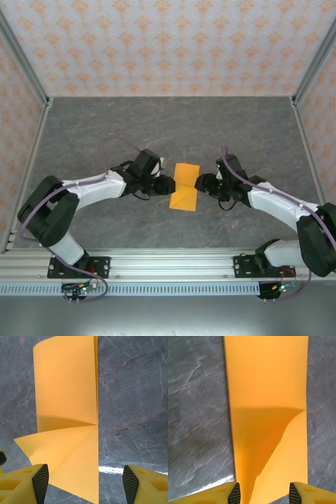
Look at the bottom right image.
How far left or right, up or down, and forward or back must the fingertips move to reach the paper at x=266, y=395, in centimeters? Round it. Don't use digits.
right zero centimetres; up four centimetres; forward eight centimetres
